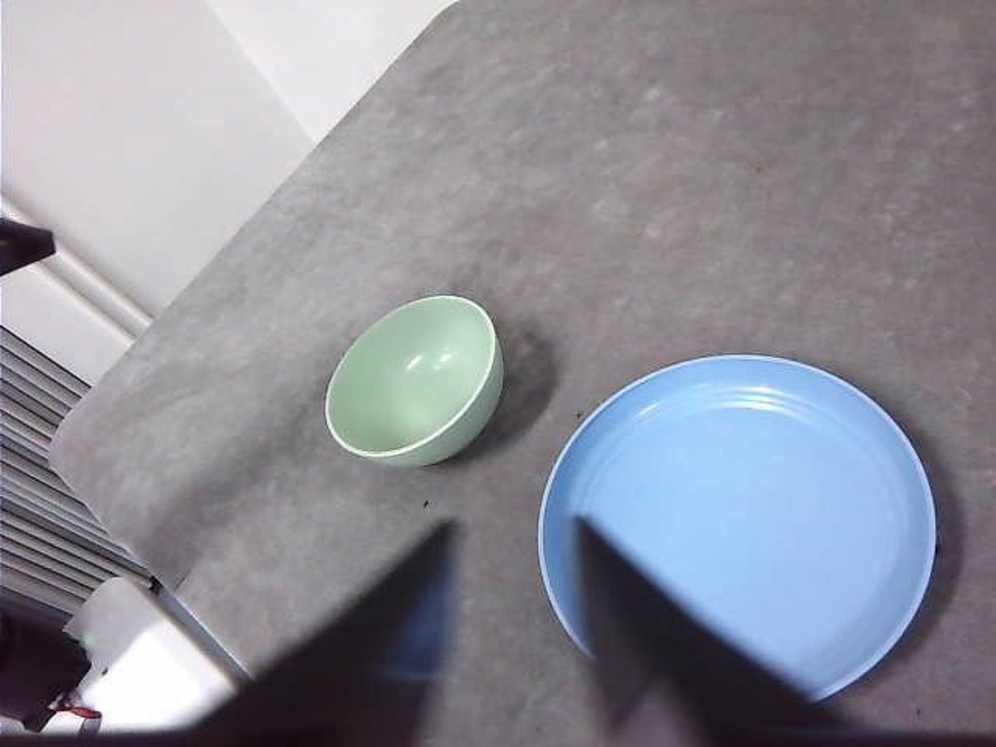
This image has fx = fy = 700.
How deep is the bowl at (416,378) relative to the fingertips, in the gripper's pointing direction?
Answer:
Approximately 0.409 meters.
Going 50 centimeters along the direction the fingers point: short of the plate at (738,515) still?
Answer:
No.
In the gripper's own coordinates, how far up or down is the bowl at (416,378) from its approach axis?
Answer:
Shift 0.133 meters down.
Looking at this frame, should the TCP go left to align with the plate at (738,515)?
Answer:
No.
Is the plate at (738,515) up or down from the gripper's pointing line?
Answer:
You'd move down.
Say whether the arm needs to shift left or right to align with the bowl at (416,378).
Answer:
The answer is left.
